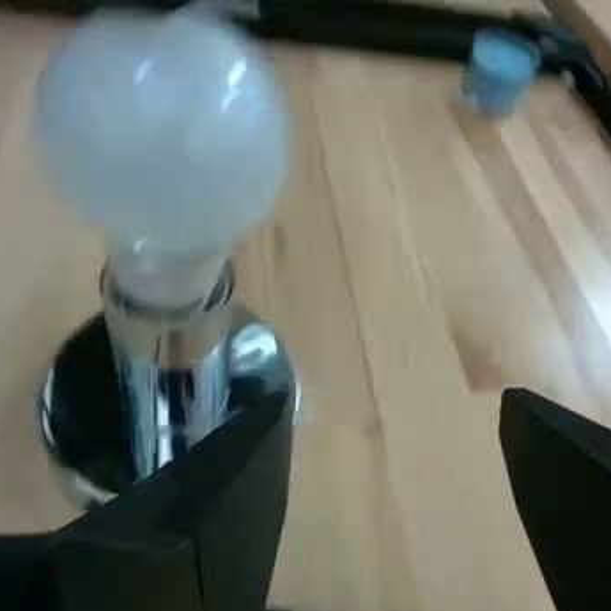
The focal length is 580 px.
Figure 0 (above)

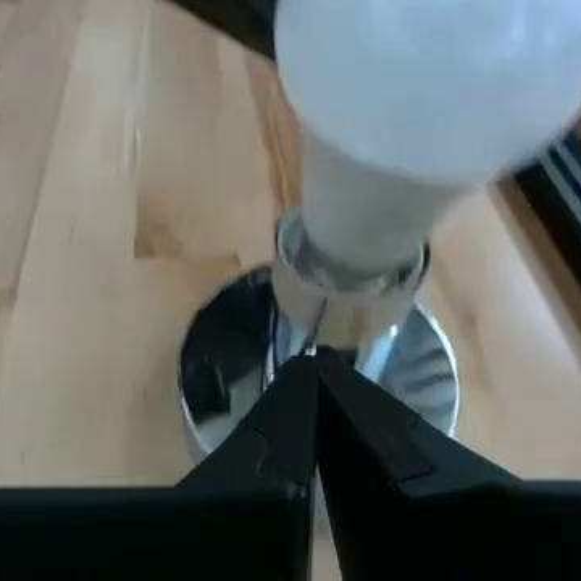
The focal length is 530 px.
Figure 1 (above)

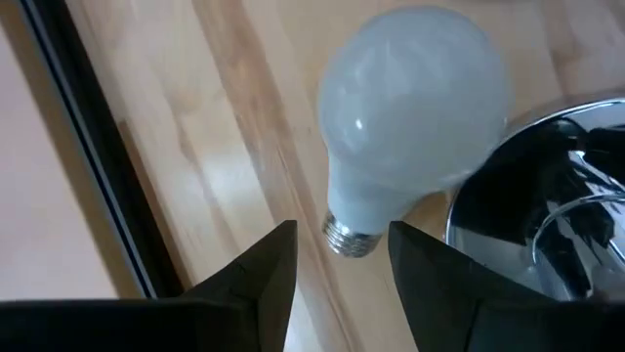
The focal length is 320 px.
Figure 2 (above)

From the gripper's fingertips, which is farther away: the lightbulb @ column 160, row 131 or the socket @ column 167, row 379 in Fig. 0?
the socket
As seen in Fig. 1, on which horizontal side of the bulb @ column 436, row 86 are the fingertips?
left
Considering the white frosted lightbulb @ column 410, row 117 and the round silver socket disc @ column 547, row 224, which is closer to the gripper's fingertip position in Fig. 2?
the white frosted lightbulb
